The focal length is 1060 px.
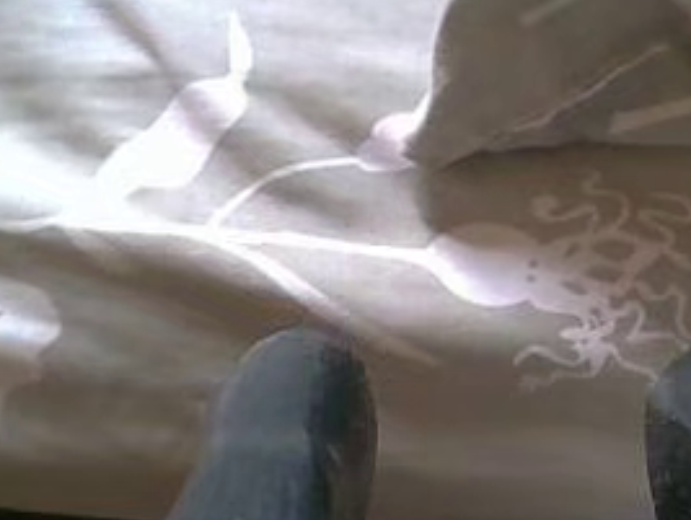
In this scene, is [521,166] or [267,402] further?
[521,166]

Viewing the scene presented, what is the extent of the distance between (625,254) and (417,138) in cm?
5.0

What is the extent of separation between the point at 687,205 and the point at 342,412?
14.4 centimetres

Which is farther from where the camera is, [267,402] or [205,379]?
[205,379]

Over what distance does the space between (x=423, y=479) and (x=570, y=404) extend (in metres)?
0.043

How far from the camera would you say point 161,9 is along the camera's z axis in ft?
0.735

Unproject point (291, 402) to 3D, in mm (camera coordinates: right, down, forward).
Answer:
(-4, 11, 82)

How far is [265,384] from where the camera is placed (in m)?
0.087

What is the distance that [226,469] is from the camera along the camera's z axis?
0.238 ft

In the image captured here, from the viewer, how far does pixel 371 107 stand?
8.49 inches

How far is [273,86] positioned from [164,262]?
43mm

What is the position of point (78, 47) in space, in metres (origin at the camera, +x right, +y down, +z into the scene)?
(-0.055, -0.044, 0.225)

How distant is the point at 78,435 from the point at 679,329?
0.457 feet

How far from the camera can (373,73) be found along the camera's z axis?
216mm

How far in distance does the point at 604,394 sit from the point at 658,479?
12.8cm

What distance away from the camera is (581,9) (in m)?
0.185

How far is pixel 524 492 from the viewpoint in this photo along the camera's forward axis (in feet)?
0.810

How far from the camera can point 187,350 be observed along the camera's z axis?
0.752ft

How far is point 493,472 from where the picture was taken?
0.241 meters

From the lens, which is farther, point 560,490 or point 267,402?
point 560,490

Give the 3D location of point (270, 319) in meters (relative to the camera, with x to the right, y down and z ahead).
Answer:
(-0.016, 0.013, 0.223)
